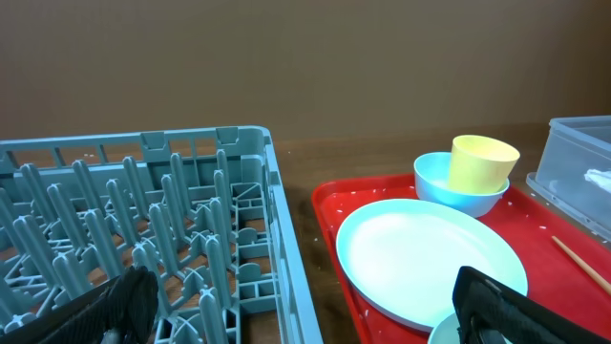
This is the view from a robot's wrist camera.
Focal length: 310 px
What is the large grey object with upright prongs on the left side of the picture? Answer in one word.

Rack

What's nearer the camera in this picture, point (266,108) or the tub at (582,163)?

the tub at (582,163)

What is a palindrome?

A palindrome is a word or phrase that reads the same forwards and backwards, such as "level".

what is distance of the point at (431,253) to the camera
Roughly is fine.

35 cm

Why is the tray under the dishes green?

It isn't green; it's red.

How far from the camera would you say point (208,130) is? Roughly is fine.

40 cm

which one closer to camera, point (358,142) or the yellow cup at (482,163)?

the yellow cup at (482,163)

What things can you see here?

There is a dish rack, a red tray with a plate, a bowl, a cup and a thin stick on it, and a clear plastic container.

